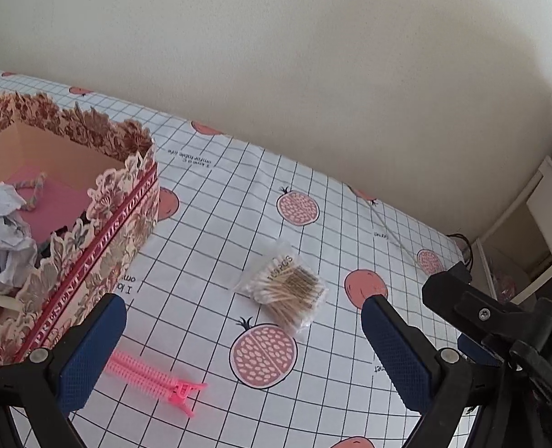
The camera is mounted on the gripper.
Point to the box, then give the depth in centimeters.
(116,218), 18.0 centimeters
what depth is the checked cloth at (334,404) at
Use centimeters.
23.0
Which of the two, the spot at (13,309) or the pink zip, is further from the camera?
pink zip
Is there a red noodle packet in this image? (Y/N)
N
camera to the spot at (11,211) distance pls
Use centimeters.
14.9
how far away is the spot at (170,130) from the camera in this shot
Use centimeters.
40.6
